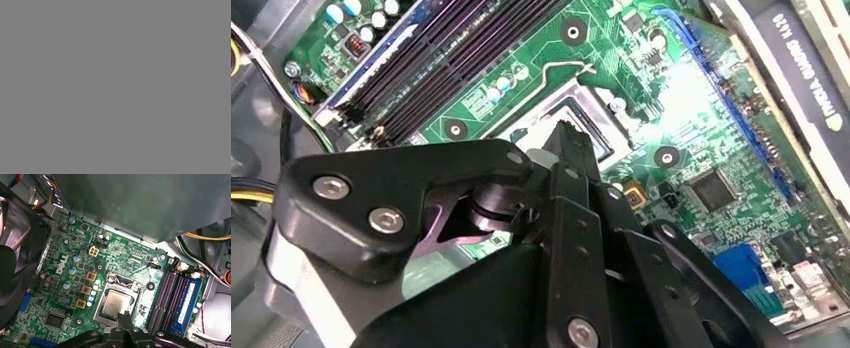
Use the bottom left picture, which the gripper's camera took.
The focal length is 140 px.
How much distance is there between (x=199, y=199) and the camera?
0.08 m

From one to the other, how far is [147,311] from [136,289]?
3.5 cm

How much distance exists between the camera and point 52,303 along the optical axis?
0.18 metres

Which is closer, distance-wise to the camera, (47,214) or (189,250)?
(47,214)

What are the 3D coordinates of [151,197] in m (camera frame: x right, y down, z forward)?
(0.025, -0.046, 0.101)

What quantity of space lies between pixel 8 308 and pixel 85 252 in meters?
0.10

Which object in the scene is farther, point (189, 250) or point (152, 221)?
point (189, 250)

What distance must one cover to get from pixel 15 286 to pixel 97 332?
82 mm

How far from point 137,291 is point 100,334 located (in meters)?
0.10

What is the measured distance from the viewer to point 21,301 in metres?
0.13

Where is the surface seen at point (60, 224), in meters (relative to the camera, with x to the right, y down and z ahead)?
(-0.072, -0.050, 0.184)

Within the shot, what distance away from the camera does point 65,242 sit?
180 mm

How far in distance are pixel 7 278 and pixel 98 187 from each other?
0.09 meters

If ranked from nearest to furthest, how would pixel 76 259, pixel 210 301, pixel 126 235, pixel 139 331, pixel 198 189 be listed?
pixel 198 189 < pixel 139 331 < pixel 76 259 < pixel 126 235 < pixel 210 301

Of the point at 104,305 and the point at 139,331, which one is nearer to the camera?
the point at 139,331

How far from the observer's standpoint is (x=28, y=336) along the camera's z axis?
176 millimetres

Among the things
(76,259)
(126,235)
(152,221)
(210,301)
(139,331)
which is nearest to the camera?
(139,331)

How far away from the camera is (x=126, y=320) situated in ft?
0.44

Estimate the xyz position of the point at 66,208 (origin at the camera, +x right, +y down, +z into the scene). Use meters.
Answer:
(-0.066, -0.074, 0.192)

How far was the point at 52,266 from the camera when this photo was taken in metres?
0.18

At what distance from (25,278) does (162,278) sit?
0.542 ft

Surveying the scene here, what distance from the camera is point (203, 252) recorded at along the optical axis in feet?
0.72

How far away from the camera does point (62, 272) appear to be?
0.18 meters
